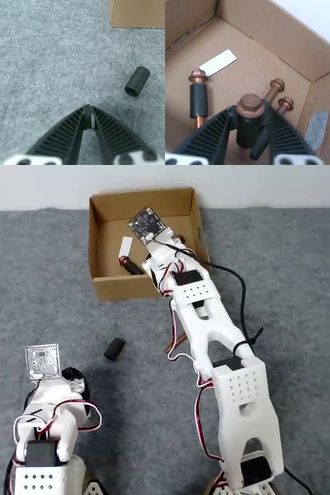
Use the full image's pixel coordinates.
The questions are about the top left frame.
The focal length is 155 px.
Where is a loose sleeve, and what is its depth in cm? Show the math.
Pixel: (138, 81)
Endpoints: (129, 95), (145, 67)
Span in pixels = sqrt((145 - 129)^2 + (95 - 67)^2) = 32 px
Real span ≈ 3.8 cm
Distance = focal length * real span / span in pixels = 155 * 3.8 / 32 = 18.4 cm
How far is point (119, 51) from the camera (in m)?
0.216
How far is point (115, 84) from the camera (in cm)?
19.2
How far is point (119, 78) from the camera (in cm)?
19.6
